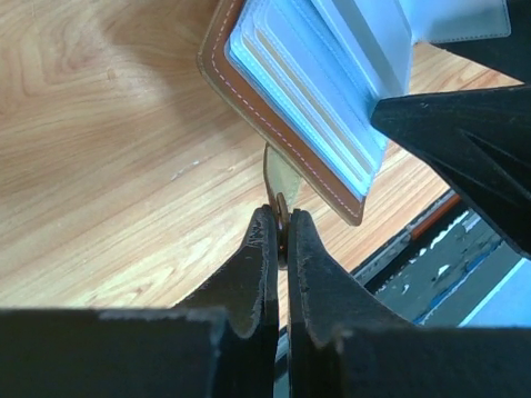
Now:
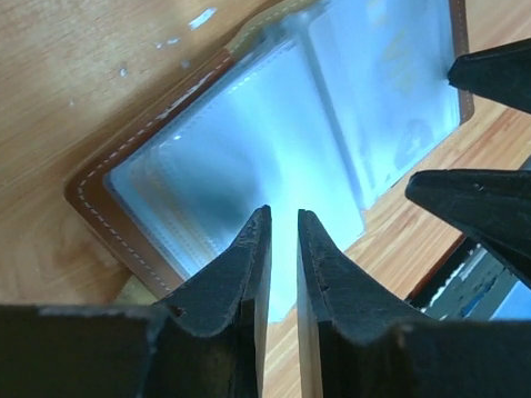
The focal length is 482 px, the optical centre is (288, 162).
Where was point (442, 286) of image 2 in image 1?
[444, 230]
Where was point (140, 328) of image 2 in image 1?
on the gripper
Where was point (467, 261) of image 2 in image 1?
[471, 211]
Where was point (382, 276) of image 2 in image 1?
[378, 195]
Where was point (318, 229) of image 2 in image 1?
on the gripper
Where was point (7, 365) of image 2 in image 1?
on the gripper
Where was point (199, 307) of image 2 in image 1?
on the gripper
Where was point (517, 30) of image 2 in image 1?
out of view
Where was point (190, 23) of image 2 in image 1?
out of view
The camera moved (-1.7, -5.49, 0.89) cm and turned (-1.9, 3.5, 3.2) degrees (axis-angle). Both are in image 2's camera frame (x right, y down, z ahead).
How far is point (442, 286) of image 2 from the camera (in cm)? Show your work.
Match in image 1: (444, 230)
Lens distortion: small
With the camera's turn undone = (444, 230) rotated by (1.9, -3.5, -3.2) degrees = (415, 205)
Disparity in y = 205 - 286 = -81 px
Pixels from centre = 205 - 162 = 43 px
Depth = (focal length · move down - pixels from centre · move ahead) / disparity = (482 · (-5.49) - 43 · 0.89) / (-81) = (-2646.18 - 38.27) / (-81) = -2684.45 / (-81) = 33.1 cm
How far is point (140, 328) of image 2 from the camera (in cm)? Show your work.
Match in image 1: it moves with the camera, so can't triangulate
Depth by eye ≈ 3.3 cm
